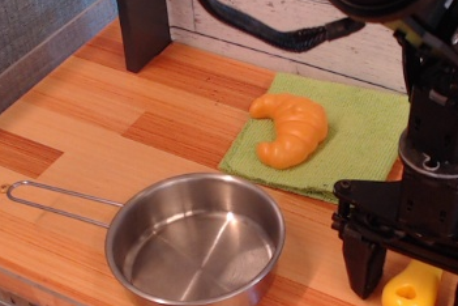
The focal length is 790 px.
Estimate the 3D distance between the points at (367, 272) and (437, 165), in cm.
9.1
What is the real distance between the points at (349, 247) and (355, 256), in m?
0.006
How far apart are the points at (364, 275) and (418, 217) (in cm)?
5.7
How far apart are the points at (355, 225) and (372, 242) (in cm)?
1.2
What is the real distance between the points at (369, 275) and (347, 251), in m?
0.022
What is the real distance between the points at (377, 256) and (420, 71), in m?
0.118
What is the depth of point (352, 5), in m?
0.251
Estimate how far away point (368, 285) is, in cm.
43.1
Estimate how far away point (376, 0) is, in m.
0.243
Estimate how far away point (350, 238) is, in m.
0.406
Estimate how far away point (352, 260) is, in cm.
41.6
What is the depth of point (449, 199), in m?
0.360
